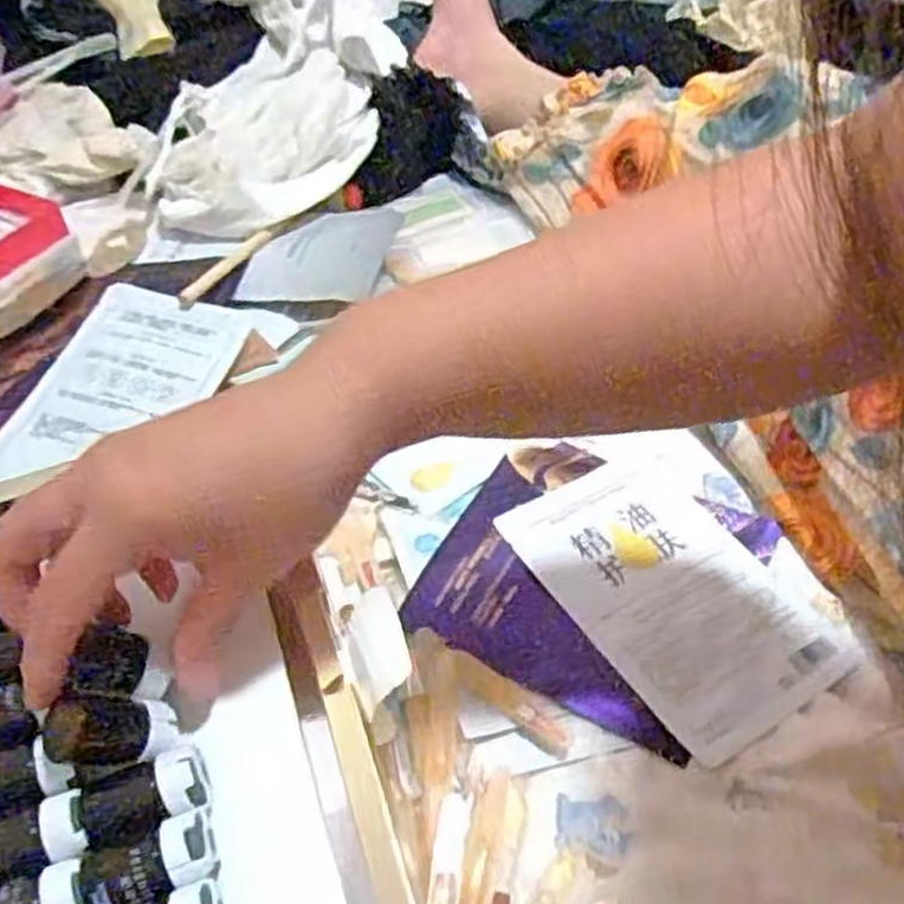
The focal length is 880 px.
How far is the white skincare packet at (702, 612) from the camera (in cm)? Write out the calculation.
Endpoints: (571, 480), (786, 722)
Physical span ~ 16.5 cm
Span in the image = sqrt((786 - 571)**2 + (722 - 480)**2) = 324 px
Depth = focal length * physical span / span in the image = 880 * 16.5 / 324 = 44.8 cm
